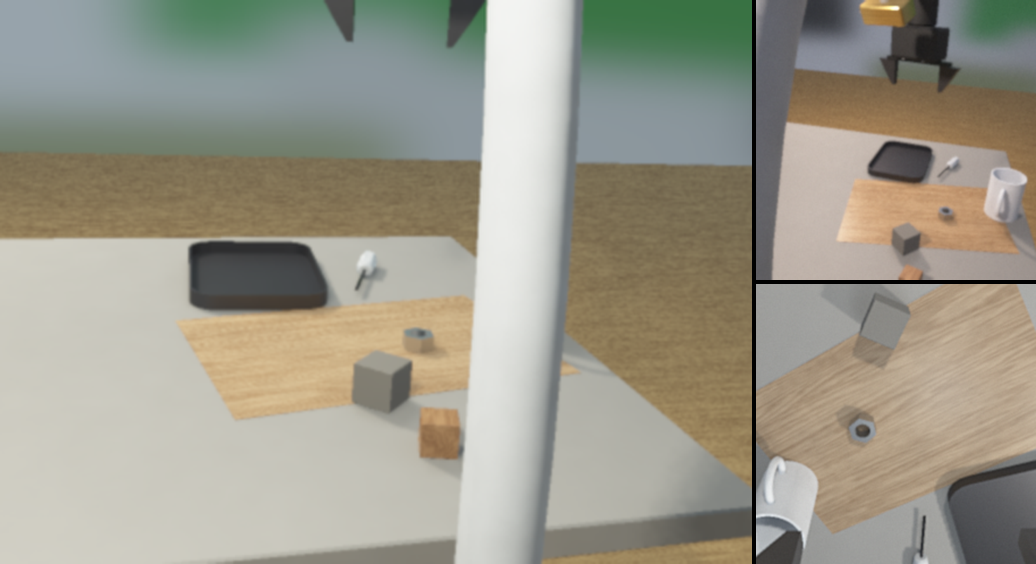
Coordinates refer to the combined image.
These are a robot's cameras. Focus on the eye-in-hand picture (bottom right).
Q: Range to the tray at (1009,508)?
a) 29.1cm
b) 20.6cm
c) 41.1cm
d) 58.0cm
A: d) 58.0cm
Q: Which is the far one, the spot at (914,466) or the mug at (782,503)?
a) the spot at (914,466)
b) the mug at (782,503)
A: a) the spot at (914,466)
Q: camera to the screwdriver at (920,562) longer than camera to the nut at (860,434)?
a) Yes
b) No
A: a) Yes
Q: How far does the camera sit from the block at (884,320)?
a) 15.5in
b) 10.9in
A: a) 15.5in
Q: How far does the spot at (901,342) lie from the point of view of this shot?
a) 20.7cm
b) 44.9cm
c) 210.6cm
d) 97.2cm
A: b) 44.9cm
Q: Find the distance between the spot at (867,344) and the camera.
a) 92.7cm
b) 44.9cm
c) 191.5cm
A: b) 44.9cm
